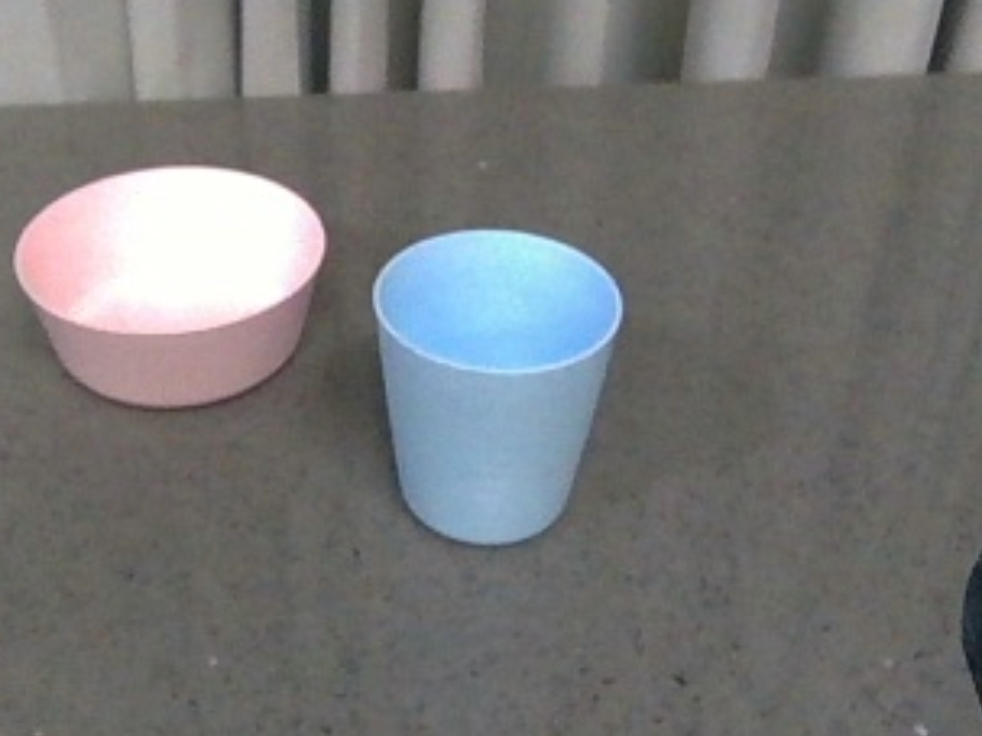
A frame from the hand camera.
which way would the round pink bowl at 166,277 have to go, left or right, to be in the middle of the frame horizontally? right
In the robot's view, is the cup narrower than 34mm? No.
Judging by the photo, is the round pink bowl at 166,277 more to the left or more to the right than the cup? left
